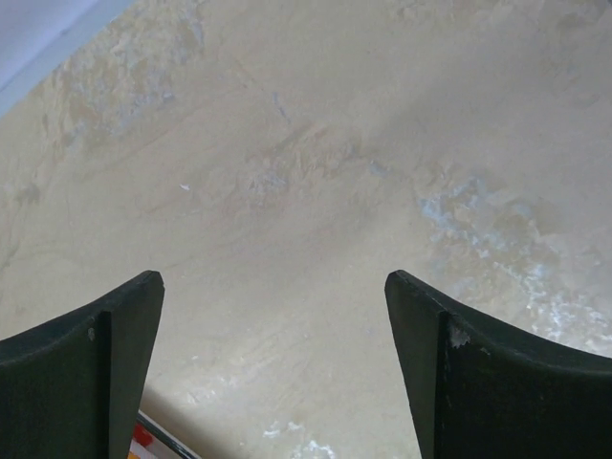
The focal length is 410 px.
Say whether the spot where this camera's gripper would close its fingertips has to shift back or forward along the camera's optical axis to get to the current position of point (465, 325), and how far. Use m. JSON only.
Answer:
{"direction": "back", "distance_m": 0.053}

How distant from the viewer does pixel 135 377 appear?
0.12 meters

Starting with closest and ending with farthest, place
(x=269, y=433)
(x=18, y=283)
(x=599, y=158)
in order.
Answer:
1. (x=599, y=158)
2. (x=269, y=433)
3. (x=18, y=283)

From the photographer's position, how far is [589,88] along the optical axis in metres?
0.26

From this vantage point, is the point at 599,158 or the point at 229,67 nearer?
the point at 599,158

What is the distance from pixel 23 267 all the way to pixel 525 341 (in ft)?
1.16

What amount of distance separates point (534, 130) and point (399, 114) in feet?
0.27

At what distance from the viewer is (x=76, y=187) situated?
1.007 feet

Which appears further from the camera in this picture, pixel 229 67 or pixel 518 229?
pixel 229 67

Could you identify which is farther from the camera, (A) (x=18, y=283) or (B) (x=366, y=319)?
(A) (x=18, y=283)

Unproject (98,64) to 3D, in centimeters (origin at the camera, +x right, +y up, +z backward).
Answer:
(-15.9, 12.6, -30.6)

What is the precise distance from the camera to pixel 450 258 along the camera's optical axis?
10.48 inches

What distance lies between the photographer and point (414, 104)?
0.27 metres

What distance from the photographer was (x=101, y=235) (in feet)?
0.99

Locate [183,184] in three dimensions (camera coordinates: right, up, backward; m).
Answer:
(-0.089, 0.033, -0.294)

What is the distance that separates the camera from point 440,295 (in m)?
0.12

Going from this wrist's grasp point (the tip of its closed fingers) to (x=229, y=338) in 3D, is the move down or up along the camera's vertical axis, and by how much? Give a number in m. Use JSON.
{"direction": "down", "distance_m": 0.058}

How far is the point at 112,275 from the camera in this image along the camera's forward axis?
0.988 ft

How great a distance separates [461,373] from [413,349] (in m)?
0.03

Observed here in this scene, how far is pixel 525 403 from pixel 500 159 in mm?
224

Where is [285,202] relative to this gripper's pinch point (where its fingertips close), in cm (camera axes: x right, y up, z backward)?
(-0.3, 3.6, -13.3)

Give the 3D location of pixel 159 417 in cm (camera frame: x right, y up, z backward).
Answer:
(-10.8, -13.8, -29.4)

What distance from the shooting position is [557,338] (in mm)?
257

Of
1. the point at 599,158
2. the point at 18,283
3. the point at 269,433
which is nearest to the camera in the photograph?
the point at 599,158

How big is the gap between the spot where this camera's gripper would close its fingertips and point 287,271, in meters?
0.13

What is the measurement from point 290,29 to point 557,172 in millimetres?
194

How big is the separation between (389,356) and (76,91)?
0.30 meters
